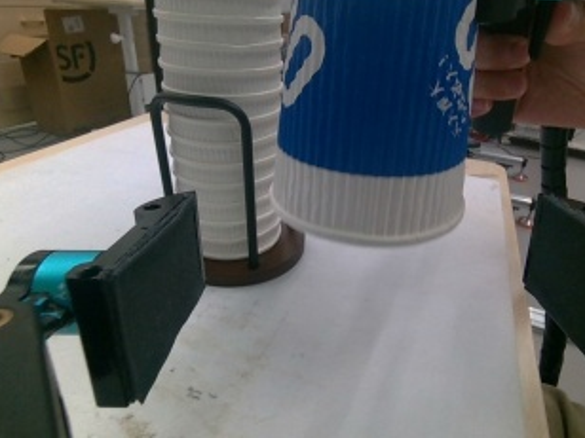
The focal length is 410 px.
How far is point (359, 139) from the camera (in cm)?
11.9
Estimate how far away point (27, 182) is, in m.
0.412
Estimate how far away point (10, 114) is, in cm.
233.6
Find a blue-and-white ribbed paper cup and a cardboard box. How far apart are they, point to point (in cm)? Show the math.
Blue-and-white ribbed paper cup: at (375, 120), depth ~ 11.6 cm
Cardboard box: at (73, 69), depth ~ 217.2 cm
Gap across the image ~ 154.1 cm
Depth gap = 217.2 - 11.6 = 205.6 cm
Total distance = sqrt(gap across the image**2 + depth gap**2) = sqrt(154.1**2 + 205.6**2) = 256.9 cm
